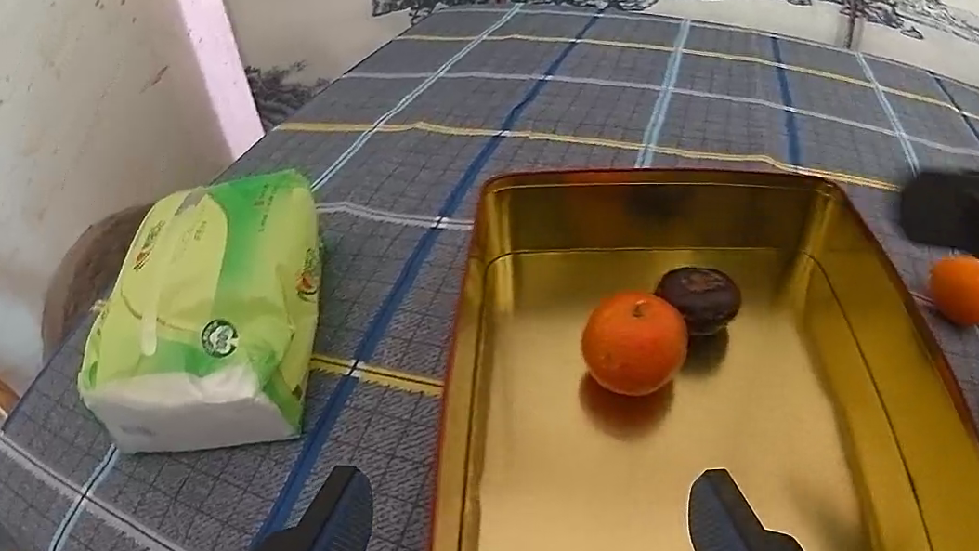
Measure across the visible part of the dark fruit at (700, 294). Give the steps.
Physical span ≈ 3.3 cm
Opposite edges: (677, 268), (726, 324)
Span in the image = sqrt((726 - 677)^2 + (324 - 268)^2) = 74 px
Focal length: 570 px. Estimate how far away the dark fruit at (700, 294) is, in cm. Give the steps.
Distance = focal length * physical span / span in the image = 570 * 3.3 / 74 = 25.4 cm
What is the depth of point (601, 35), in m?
0.541
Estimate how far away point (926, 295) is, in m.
0.258
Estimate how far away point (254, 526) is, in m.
0.194
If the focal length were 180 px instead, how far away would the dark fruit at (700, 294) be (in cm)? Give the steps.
Distance = focal length * physical span / span in the image = 180 * 3.3 / 74 = 8.0 cm
